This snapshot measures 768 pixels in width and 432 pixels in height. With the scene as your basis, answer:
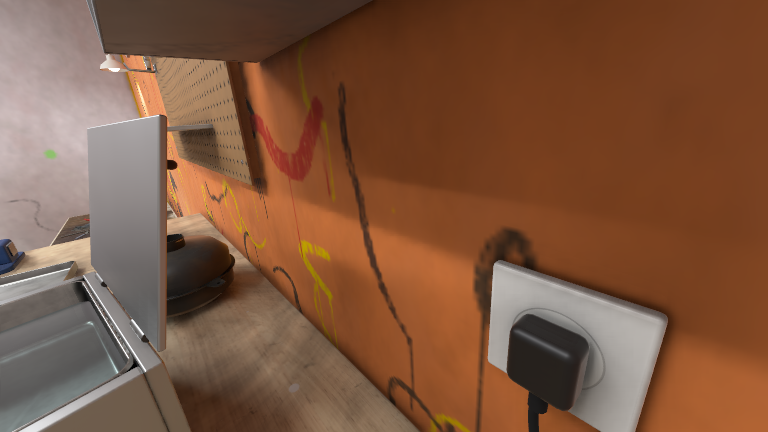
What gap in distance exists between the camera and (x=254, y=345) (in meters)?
0.47

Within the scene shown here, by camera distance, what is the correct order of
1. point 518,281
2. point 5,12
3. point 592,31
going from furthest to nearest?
1. point 5,12
2. point 518,281
3. point 592,31

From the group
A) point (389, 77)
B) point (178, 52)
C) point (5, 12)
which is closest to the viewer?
point (389, 77)

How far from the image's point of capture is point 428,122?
21.0cm

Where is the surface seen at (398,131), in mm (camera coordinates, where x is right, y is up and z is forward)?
(12, 69, 235)

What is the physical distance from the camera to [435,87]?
0.650 feet

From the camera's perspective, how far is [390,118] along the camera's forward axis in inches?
9.38

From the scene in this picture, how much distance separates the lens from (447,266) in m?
0.23

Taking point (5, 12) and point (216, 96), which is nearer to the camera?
point (216, 96)

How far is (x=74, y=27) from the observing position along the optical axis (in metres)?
2.25

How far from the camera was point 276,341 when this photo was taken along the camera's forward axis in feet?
1.56

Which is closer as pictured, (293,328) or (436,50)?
(436,50)

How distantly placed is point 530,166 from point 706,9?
0.271 feet

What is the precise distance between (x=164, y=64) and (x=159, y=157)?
904 mm

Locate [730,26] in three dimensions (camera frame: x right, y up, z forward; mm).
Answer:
(121, 66, 101)

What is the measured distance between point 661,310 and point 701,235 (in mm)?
40

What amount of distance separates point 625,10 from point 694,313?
0.13 meters

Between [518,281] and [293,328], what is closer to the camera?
[518,281]

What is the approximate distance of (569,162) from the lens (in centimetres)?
14.9

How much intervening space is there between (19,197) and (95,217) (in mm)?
3119

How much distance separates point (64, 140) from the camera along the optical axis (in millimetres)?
2333

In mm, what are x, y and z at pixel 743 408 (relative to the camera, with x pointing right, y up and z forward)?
(154, -82, 124)

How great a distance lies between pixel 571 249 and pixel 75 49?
355.4cm
